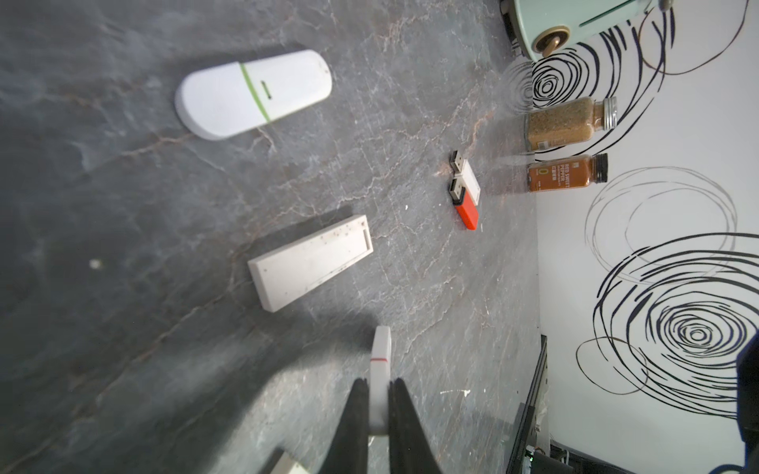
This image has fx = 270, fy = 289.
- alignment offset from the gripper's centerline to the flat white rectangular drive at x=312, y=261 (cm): left 2.5 / up 3.5
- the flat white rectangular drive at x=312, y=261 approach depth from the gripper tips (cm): 2.6
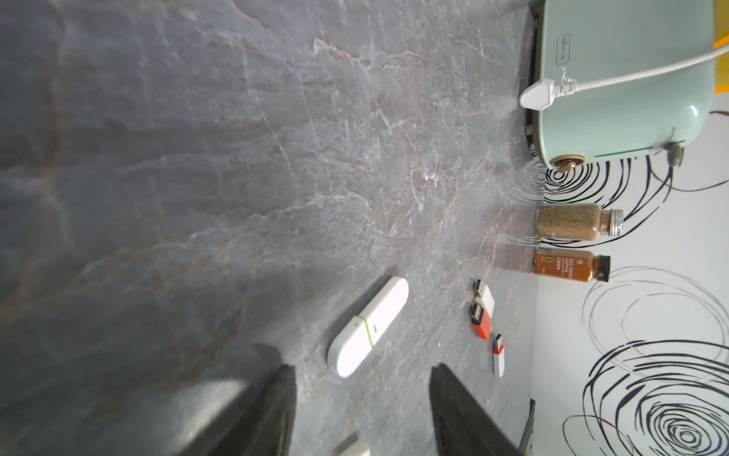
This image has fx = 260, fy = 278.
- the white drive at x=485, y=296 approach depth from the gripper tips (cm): 13.8
